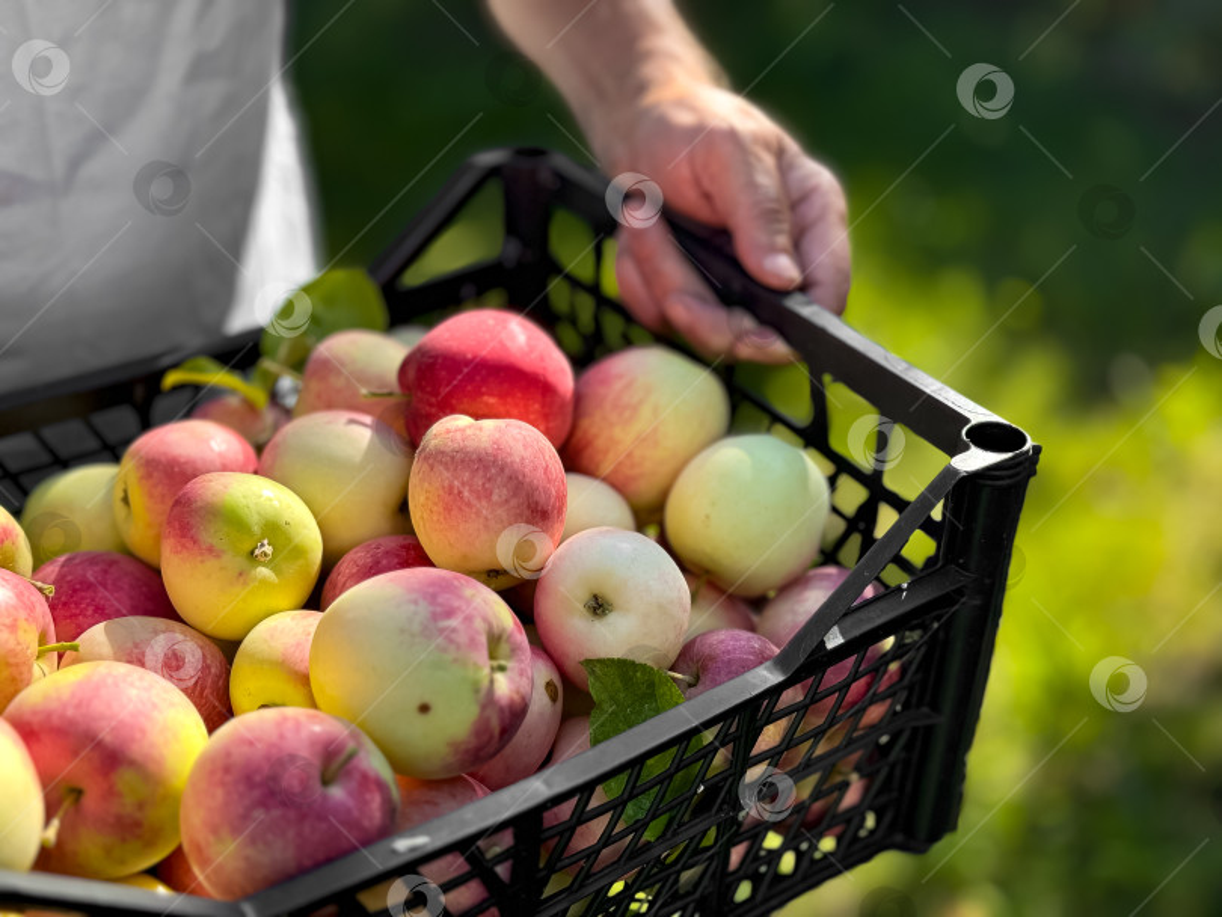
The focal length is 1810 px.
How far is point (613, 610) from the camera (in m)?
0.630
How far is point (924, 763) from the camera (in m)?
0.634
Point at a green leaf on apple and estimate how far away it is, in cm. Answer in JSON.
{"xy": [628, 711], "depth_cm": 58.9}
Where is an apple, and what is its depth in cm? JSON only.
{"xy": [282, 798], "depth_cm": 51.9}
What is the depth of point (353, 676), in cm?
56.5
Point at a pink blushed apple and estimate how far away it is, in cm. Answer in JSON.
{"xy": [424, 668], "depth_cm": 56.2}
